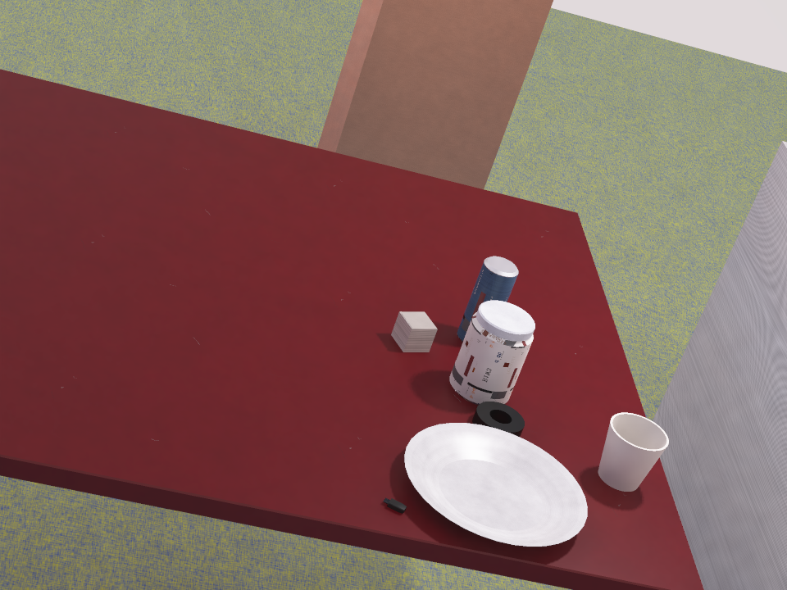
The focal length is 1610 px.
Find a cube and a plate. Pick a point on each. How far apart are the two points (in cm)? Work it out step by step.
Cube: at (414, 332), depth ≈ 229.5 cm
Plate: at (496, 484), depth ≈ 208.9 cm
Gap in the image plane ≈ 21.9 cm
Depth gap = 229.5 − 208.9 = 20.6 cm
Straight-line distance = √(gap in the image plane² + depth gap²) = √(21.9² + 20.6²) = 30.1 cm
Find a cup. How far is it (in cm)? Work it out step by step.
Position in the image: (630, 451)
Edges: (605, 483), (648, 419)
Apparent span = √((648 − 605)² + (483 − 419)²) = 77 px
True span ≈ 10.7 cm
Depth = focal length × true span / apparent span = 1610 × 10.7 / 77 = 223.7 cm
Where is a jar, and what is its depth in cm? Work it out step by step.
Position in the image: (493, 352)
Edges: (473, 403), (512, 304)
Apparent span = √((512 − 473)² + (403 − 304)²) = 106 px
True span ≈ 14.8 cm
Depth = focal length × true span / apparent span = 1610 × 14.8 / 106 = 224.8 cm
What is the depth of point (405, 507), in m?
1.98
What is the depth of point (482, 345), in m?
2.20
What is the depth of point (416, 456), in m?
2.06
